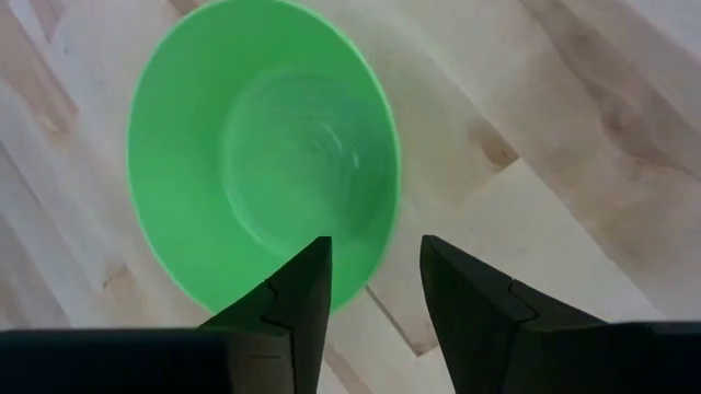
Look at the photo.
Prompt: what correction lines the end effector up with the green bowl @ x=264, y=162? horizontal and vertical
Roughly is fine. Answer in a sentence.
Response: You point straight at the green bowl @ x=264, y=162 after moving 5 cm left and 1 cm up.

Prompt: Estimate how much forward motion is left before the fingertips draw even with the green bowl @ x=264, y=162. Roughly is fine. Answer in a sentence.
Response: Looking down the gripper's axis, the fingertips are behind the green bowl @ x=264, y=162 by 8 cm.

